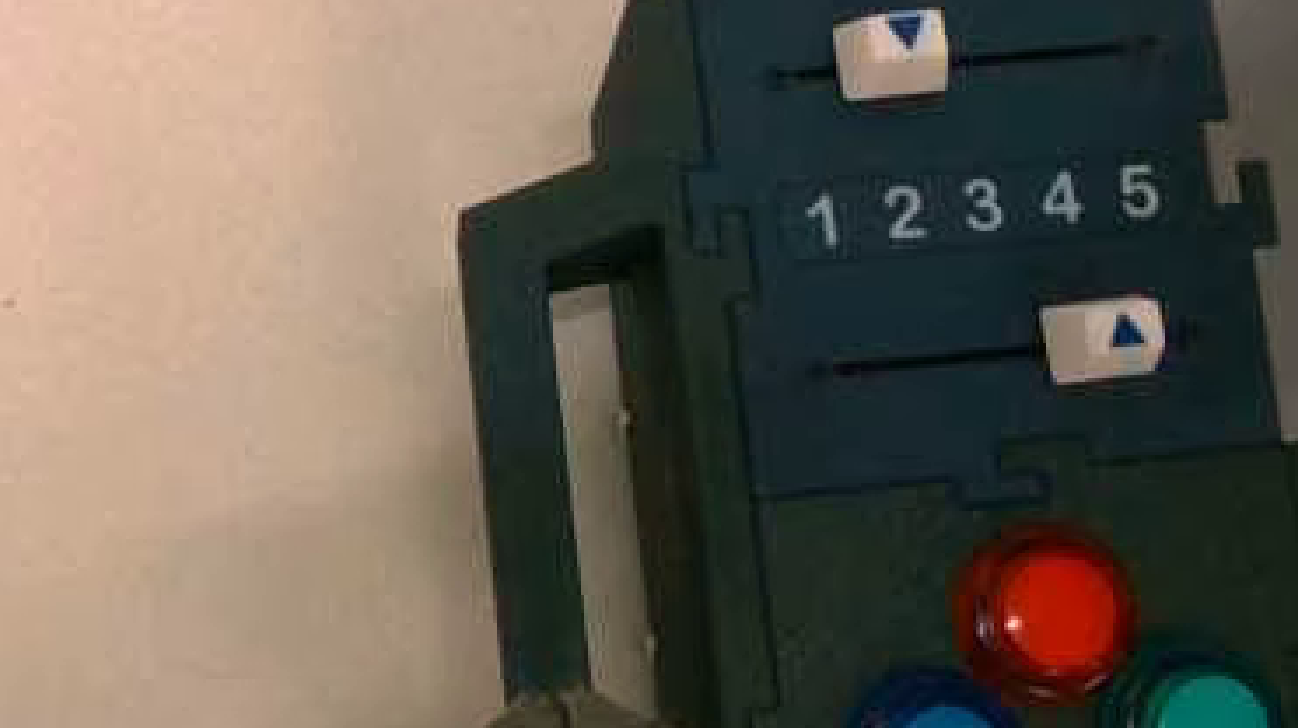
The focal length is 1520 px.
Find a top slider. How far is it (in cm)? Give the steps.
Position in the image: (893, 54)
Edges: (834, 61), (949, 52)
Span in the image = √((949 - 834)² + (61 - 52)²) = 115 px
Real span ≈ 2.0 cm
Distance from the camera = focal length · real span / span in the image = 1520 · 2.0 / 115 = 26.4 cm
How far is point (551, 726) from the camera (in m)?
0.129
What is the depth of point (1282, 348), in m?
0.280
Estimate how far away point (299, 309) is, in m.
0.366
